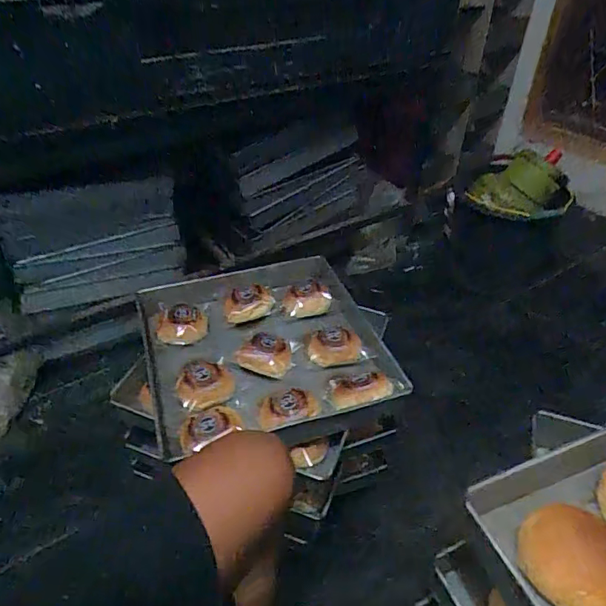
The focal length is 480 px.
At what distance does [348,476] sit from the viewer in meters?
0.935

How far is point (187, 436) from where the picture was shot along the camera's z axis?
29.51 inches

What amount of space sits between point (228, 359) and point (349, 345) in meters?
0.224

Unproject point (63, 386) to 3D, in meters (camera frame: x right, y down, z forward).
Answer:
(-0.603, 0.212, 1.207)

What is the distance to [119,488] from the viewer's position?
1.126 metres

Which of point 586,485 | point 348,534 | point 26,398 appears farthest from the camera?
point 26,398

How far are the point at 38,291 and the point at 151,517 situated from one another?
0.635 meters

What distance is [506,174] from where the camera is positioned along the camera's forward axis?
1.351 m

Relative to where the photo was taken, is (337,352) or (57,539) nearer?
(337,352)

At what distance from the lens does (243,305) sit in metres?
0.952

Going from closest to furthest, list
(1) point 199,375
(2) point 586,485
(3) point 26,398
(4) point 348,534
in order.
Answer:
(2) point 586,485 < (1) point 199,375 < (4) point 348,534 < (3) point 26,398

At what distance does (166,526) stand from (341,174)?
3.163 ft

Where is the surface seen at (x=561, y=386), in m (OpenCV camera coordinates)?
(0.739, 0.240, 1.367)

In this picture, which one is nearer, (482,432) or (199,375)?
(199,375)

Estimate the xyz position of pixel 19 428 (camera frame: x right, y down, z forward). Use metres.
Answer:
(-0.676, 0.299, 1.139)

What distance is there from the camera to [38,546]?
105.6 cm

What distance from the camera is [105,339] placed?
49.84 inches

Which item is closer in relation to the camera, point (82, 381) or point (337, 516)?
point (337, 516)

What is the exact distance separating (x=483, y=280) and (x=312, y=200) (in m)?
0.672

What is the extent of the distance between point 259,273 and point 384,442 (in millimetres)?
417

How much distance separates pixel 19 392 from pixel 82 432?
0.608ft

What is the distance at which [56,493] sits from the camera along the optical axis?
1.105 meters

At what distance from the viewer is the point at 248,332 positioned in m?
0.910
